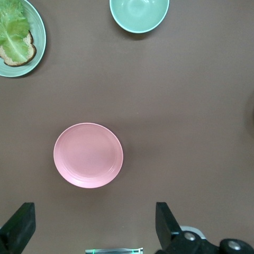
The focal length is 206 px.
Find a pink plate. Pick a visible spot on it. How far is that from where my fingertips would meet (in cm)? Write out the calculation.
Where the fingertips would meet: pixel (96, 207), depth ~ 16.4 cm
Pink plate: pixel (89, 154), depth ~ 60.5 cm
Forward = object depth - fingertip depth = 60.5 - 16.4 = 44.1 cm
Right of the fingertips ~ -4.8 cm
Down from the fingertips ~ 1.3 cm
Distance = sqrt(forward**2 + right**2 + down**2) = sqrt(44.1**2 + (-4.8)**2 + 1.3**2) = 44.4 cm
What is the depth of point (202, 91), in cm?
55.2
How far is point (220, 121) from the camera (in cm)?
57.1
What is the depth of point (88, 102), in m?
0.57
